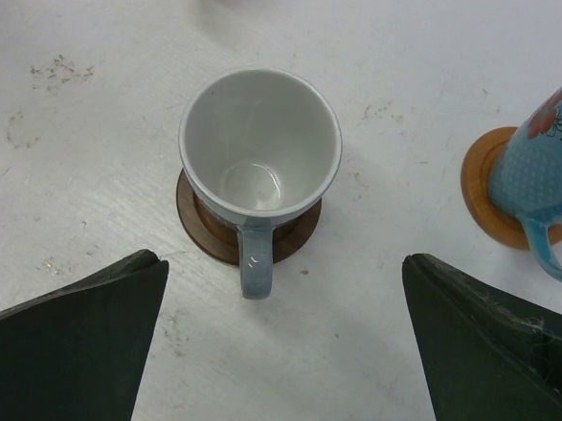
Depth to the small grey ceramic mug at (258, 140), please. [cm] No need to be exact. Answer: 24 centimetres
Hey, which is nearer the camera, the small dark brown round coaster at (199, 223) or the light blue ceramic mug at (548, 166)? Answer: the light blue ceramic mug
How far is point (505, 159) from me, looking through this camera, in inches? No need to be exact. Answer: 10 inches
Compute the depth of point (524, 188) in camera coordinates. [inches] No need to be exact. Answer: 9 inches
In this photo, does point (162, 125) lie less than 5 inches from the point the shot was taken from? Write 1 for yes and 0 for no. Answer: 0
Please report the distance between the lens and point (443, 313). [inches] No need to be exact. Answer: 4 inches
